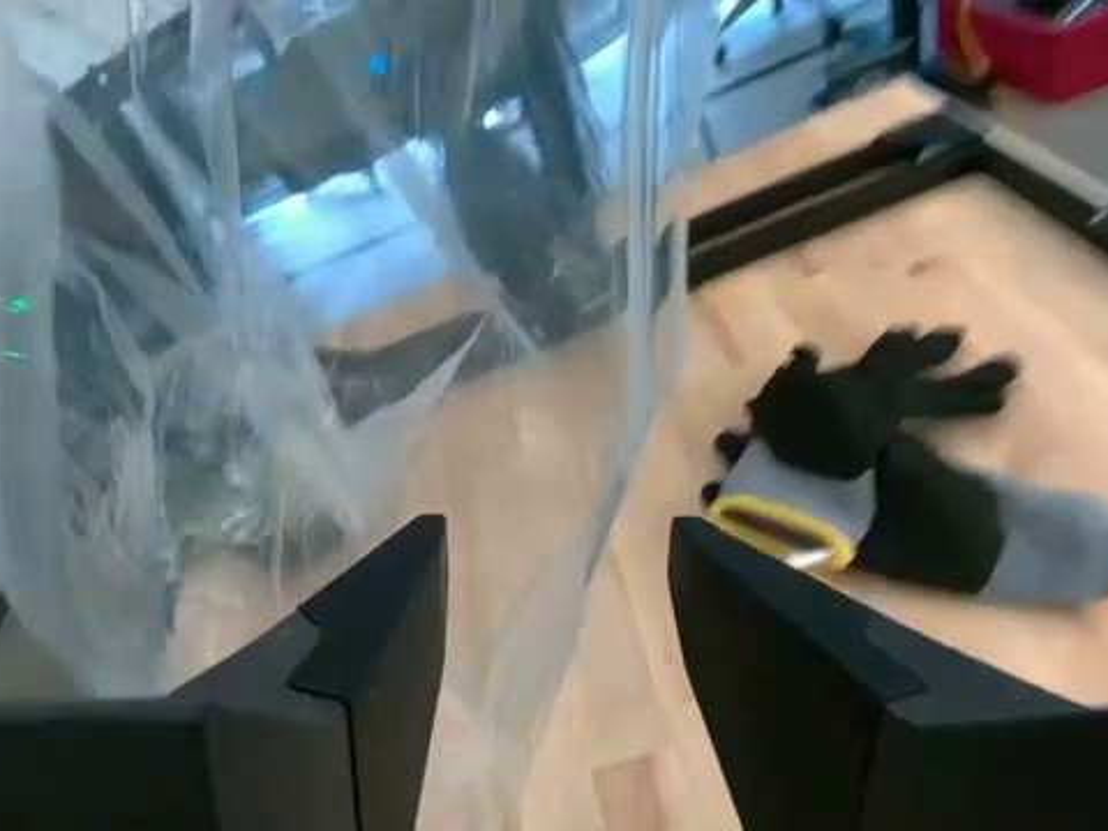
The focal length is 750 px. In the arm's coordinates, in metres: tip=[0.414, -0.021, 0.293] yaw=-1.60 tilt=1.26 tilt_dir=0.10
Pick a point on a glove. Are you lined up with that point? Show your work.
Glove: at (908, 490)
Where the gripper would land if lowered straight down: below the image
Offset right in the image ≈ 0.118 m
Offset up in the image ≈ 0.199 m
Image right, in the arm's axes = (cos(yaw), sin(yaw)) = (cos(-1.60), sin(-1.60)) = (-0.029, -1.000)
Image up, in the arm's axes = (-sin(yaw), cos(yaw)) = (1.000, -0.029)
Move = offset right × image right + offset up × image up = 0.118 × (-0.029, -1.000) + 0.199 × (1.000, -0.029) = (0.196, -0.124) m
Goal = tip + move = (0.414, -0.021) + (0.196, -0.124) = (0.610, -0.145) m
Length of the move = √(0.196² + (-0.124)²) = 0.232 m
Lined up (within 0.02 m)? 0.232 ≥ 0.02, so no
